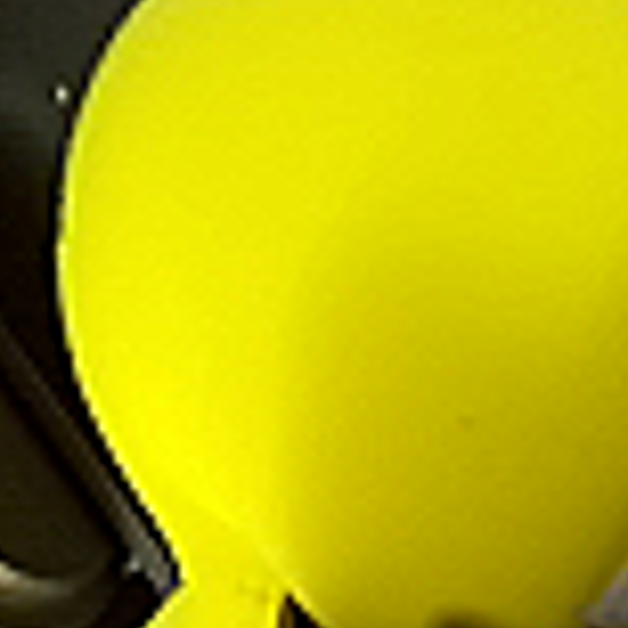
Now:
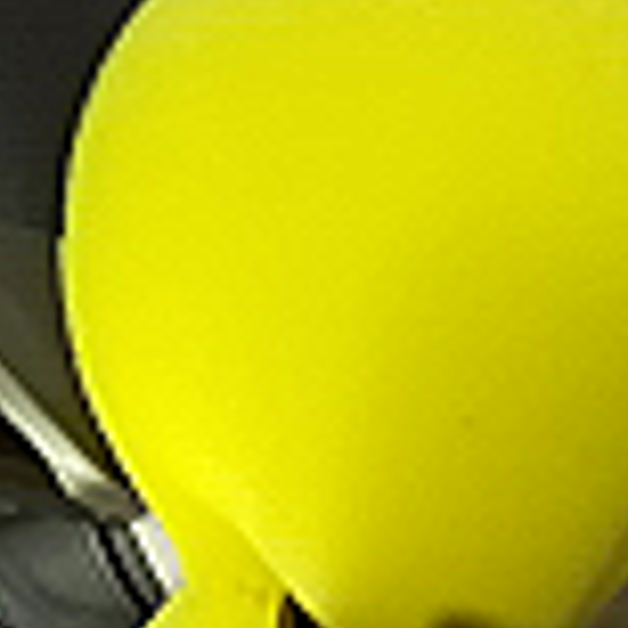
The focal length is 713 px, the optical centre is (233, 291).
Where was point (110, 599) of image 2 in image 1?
out of view
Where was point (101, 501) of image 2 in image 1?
out of view
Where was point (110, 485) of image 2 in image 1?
out of view
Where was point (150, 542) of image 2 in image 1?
out of view
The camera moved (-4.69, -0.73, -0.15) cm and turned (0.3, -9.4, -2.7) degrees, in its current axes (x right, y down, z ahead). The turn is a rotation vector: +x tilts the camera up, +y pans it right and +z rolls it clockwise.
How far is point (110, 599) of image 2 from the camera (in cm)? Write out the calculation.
In image 1: out of view, so can't triangulate
Depth ≈ 21.7 cm
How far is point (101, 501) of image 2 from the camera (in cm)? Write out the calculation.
In image 1: out of view, so can't triangulate
Depth ≈ 19.7 cm
